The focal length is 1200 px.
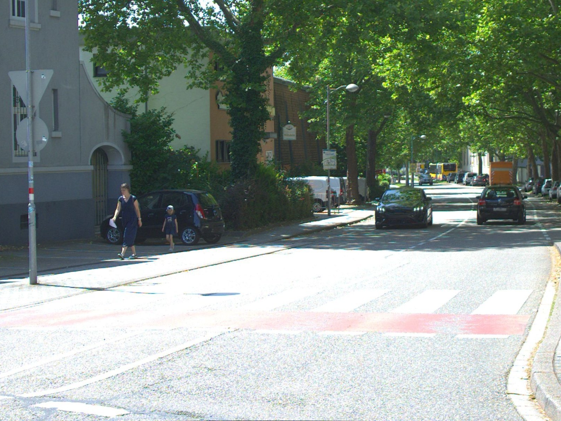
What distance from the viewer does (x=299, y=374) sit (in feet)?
32.1

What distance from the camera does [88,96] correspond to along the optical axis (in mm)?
35189

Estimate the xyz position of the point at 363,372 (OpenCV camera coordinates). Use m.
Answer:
(0.68, 1.32, 9.86)

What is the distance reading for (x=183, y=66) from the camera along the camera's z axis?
44433mm

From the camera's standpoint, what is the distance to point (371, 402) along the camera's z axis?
852 cm

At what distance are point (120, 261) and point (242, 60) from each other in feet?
50.3

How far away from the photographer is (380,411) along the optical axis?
8.17 meters

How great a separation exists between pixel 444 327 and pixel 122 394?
4831 mm

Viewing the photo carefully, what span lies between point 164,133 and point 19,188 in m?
6.51

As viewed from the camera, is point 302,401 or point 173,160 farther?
point 173,160

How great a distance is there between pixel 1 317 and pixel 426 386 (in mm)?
7329

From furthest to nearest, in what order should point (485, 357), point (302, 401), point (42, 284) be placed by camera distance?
1. point (42, 284)
2. point (485, 357)
3. point (302, 401)

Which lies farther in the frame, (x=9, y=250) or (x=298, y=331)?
(x=9, y=250)

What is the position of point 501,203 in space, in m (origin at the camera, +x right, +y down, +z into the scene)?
(7.97, -0.26, 43.46)

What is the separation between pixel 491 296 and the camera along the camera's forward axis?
16083 mm

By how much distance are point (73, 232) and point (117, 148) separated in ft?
13.0

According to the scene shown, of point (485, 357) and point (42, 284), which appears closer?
point (485, 357)

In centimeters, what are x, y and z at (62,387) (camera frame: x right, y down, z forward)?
(-171, 138, 941)

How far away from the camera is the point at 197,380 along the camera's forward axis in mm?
9634

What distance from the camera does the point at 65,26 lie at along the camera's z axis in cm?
3414

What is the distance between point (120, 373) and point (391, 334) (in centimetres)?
329

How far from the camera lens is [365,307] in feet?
50.1

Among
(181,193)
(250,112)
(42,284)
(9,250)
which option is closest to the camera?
(42,284)
